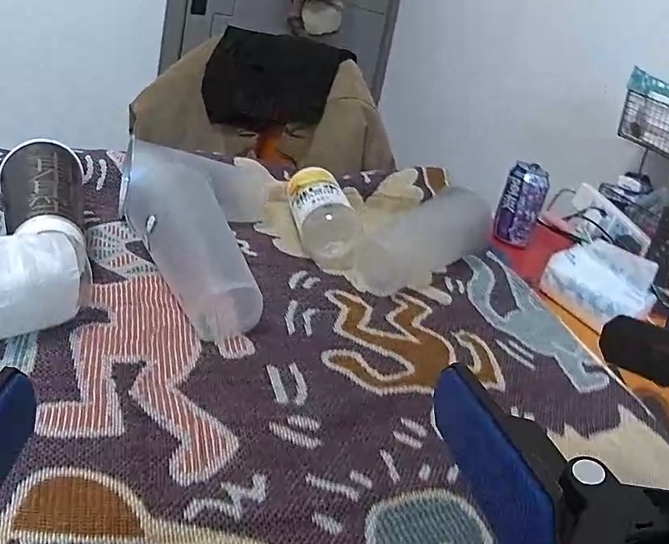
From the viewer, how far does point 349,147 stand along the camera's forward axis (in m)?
1.007

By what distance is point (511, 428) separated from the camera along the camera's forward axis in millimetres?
95

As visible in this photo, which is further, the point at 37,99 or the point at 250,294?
the point at 37,99

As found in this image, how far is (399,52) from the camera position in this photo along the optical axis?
1.847m

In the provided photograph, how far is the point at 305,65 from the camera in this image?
1.037m

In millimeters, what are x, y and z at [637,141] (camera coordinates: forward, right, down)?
(809, 599, -227)

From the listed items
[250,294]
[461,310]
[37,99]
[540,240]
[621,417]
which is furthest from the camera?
[37,99]

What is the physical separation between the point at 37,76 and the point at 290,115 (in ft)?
3.506

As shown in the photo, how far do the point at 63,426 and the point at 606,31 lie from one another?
1.308 metres

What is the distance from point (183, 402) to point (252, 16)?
5.513 ft

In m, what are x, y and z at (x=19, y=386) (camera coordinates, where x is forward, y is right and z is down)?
(0.095, -0.070, 0.028)

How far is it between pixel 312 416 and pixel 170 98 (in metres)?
0.945

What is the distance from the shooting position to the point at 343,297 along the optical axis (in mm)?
467

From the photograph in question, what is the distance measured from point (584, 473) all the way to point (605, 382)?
17.07 inches

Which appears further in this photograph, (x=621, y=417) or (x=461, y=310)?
(x=461, y=310)

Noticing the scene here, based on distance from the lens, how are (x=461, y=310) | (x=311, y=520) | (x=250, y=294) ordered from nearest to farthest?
1. (x=311, y=520)
2. (x=250, y=294)
3. (x=461, y=310)

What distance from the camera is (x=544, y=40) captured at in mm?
1186

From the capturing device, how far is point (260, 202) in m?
0.559

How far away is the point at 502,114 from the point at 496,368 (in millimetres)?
1146

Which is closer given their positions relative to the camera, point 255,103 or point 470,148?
point 255,103

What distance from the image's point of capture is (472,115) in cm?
149.8

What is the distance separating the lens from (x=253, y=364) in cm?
35.7

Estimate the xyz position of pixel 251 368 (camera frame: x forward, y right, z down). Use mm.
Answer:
(351, -58, 70)
